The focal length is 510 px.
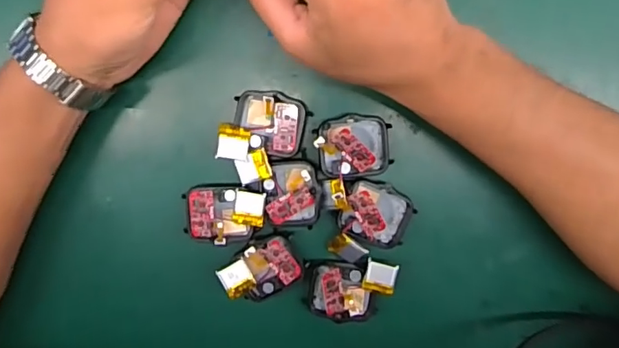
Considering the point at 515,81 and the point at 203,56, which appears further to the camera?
the point at 203,56

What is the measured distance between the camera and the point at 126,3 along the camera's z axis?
0.25 meters

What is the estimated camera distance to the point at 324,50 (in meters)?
0.25

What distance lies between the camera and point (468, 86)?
264mm

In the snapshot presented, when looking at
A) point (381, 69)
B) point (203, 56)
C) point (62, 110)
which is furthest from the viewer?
point (203, 56)

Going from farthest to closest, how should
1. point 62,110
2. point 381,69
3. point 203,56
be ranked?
point 203,56, point 62,110, point 381,69

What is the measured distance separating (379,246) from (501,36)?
0.501 ft

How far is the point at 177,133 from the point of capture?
1.081ft

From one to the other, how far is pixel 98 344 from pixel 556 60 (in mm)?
357

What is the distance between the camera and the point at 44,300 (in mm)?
342

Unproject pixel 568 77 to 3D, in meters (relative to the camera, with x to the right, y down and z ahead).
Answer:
(0.165, -0.062, 0.328)

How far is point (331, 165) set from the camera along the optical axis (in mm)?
328

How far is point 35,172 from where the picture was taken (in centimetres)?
29.5

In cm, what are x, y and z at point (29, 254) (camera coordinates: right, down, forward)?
(-18.3, 5.2, 33.7)

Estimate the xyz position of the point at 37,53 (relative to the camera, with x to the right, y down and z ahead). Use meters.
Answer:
(-0.143, -0.063, 0.271)

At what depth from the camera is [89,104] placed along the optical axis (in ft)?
0.99

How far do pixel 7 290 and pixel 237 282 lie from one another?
15.1 cm

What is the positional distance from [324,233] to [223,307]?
0.286 ft

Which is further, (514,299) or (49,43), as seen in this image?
(514,299)

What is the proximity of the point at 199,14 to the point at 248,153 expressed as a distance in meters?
0.09

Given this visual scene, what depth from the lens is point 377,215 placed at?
32.0cm

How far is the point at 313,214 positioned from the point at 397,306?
0.08 meters

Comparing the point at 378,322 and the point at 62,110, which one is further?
the point at 378,322
